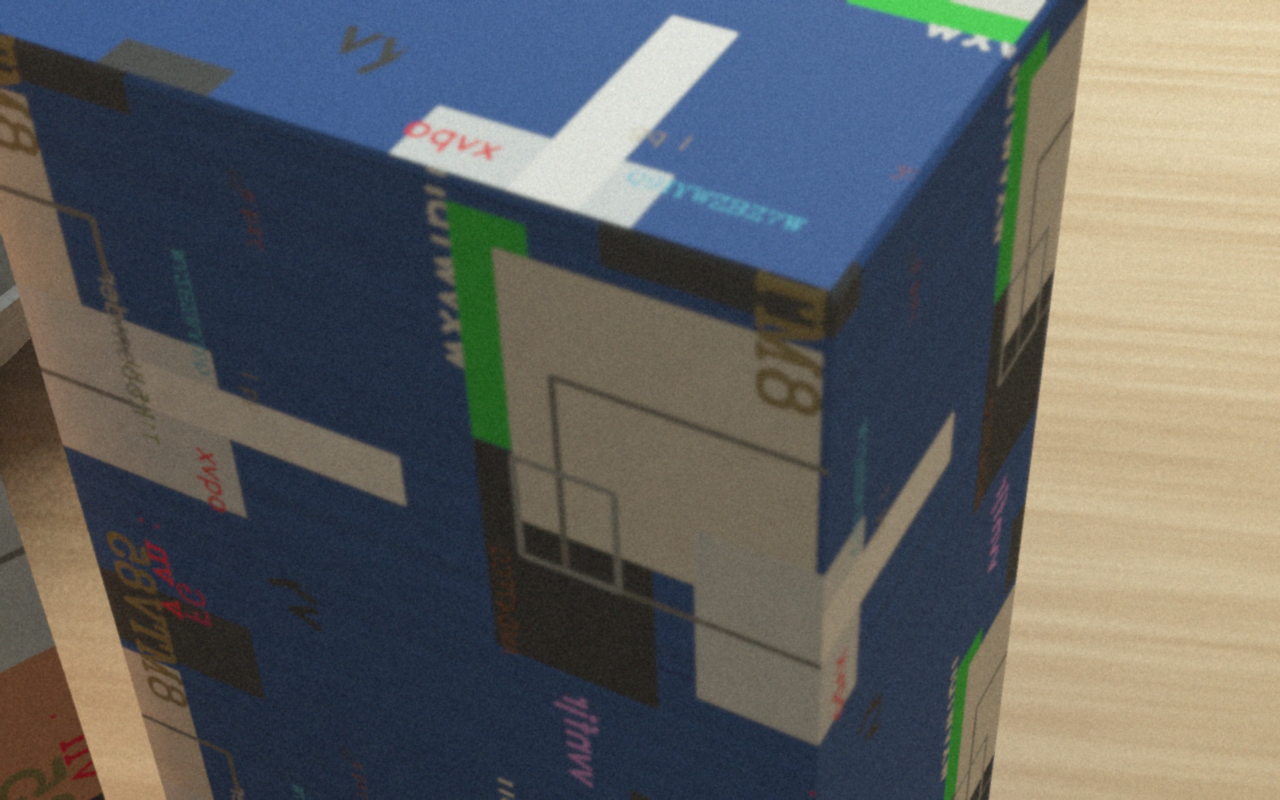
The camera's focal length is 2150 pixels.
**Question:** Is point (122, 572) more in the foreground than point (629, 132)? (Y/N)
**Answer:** N

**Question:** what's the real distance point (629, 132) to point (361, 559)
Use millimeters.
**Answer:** 70

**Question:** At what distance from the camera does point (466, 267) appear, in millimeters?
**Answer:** 211

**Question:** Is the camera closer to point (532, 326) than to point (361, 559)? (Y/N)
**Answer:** Y

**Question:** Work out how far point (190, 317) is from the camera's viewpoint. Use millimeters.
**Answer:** 239

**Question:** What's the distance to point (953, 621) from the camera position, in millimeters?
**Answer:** 271

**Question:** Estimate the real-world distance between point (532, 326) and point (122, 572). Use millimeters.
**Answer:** 96

